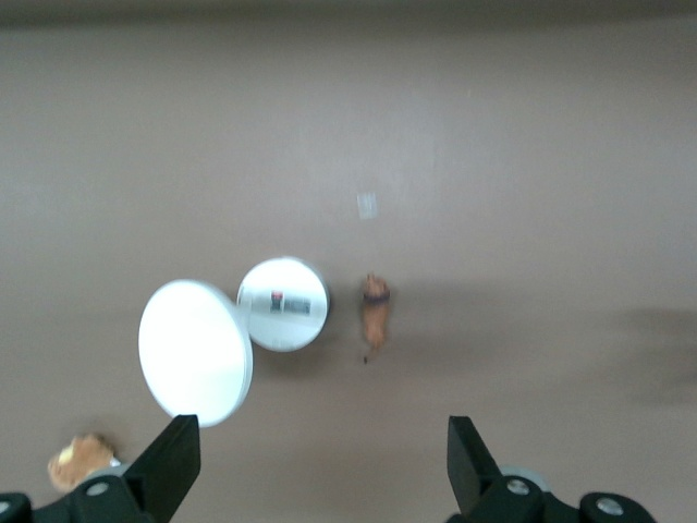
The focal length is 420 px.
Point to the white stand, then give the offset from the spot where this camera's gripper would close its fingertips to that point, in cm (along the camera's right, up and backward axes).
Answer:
[283,303], offset (-7.8, 1.4, -38.5)

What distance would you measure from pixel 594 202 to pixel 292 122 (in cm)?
41.0

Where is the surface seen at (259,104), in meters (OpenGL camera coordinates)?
(-0.121, 0.212, -0.551)

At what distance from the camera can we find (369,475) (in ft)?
1.972

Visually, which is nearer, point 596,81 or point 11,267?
point 596,81

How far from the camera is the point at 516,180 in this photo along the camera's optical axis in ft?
1.810

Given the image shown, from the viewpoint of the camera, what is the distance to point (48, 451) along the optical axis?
611 millimetres

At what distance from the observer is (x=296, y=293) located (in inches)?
21.43

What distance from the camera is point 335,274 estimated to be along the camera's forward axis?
57.2 cm

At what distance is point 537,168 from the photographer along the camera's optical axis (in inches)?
21.63

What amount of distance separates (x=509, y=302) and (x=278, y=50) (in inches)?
17.73

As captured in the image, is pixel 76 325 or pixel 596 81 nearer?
pixel 596 81

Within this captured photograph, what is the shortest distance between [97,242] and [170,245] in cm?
10.3

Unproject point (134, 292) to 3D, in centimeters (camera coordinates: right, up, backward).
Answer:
(-30.1, -3.6, -58.2)

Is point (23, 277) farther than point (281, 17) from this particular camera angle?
Yes

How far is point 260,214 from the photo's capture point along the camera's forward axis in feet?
1.856

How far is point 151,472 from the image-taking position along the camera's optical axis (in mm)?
115

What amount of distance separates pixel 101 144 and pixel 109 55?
0.116 metres
